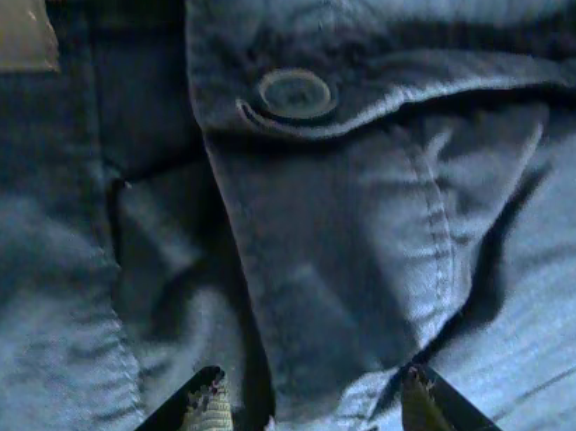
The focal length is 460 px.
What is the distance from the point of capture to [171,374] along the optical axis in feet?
0.356

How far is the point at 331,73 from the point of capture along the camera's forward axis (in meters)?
0.107

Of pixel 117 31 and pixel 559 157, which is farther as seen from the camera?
pixel 559 157

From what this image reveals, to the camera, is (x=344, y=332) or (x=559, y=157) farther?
(x=559, y=157)

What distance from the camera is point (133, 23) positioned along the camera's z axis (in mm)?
90

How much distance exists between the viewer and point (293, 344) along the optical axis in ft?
0.317

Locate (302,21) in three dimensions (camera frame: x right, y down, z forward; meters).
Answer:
(0.003, -0.043, 0.102)

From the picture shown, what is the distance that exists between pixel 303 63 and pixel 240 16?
1.8cm

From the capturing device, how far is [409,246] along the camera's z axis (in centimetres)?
10.2

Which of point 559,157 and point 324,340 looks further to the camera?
point 559,157

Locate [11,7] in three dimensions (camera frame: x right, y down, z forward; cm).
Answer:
(-4.6, -3.5, 7.9)

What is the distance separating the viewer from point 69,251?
0.094 m

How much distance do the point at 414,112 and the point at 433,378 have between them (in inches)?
2.43

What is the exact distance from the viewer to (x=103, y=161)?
93mm

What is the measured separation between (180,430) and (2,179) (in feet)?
0.182

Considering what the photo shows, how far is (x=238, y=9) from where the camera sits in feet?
0.308

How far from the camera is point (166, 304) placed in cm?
10.4

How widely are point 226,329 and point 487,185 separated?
0.073 metres

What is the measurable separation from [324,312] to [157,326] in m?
0.038

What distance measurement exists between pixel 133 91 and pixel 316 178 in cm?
4.0

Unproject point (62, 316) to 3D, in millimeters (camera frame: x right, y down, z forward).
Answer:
(-46, 21, 96)
